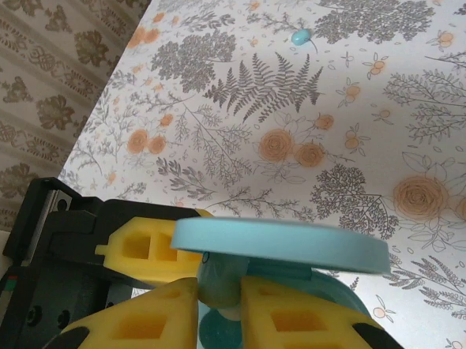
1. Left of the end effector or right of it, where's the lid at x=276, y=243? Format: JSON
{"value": "right"}
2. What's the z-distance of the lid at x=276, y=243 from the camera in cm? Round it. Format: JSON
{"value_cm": 7}
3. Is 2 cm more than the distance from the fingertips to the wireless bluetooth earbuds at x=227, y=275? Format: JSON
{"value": true}
